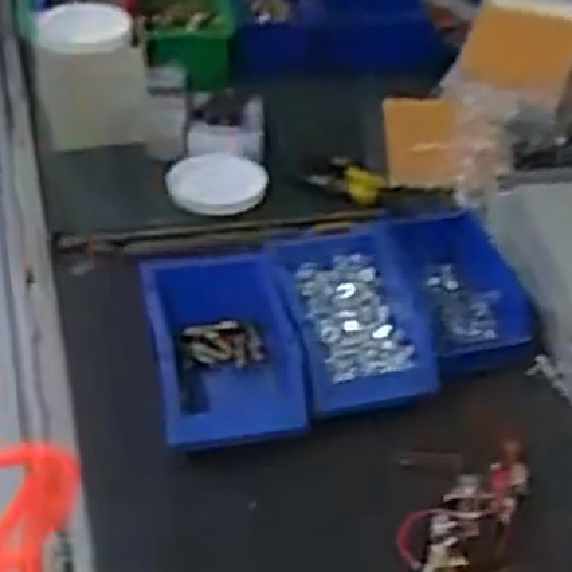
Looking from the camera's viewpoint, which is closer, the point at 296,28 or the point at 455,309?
the point at 455,309

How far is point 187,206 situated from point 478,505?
0.50 m

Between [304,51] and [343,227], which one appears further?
[304,51]

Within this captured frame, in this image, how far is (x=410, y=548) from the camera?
78.9 centimetres

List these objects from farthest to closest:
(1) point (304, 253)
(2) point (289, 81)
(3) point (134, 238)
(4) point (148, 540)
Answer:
(2) point (289, 81)
(3) point (134, 238)
(1) point (304, 253)
(4) point (148, 540)

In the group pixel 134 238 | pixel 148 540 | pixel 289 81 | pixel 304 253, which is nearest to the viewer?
pixel 148 540

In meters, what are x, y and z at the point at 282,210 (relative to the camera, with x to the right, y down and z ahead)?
(-0.002, -0.079, 1.157)

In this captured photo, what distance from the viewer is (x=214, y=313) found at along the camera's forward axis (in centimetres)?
96.4

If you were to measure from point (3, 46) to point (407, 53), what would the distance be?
1.697 feet

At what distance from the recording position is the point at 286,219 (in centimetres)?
114.8

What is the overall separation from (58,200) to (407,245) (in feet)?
1.31

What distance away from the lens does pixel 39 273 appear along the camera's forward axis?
108.2cm

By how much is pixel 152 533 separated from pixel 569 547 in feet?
1.07

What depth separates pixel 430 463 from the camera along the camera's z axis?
859 mm

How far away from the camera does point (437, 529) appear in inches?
30.92

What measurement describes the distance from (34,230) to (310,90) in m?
0.39

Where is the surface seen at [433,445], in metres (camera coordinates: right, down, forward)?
(0.122, 0.132, 0.876)

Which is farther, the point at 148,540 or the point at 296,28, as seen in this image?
the point at 296,28

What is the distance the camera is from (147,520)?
31.27 inches

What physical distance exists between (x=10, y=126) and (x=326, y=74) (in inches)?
14.99

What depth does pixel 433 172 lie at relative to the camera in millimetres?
1209

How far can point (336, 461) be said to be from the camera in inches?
33.75

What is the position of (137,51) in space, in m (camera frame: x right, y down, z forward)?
(-0.156, -0.248, 1.207)
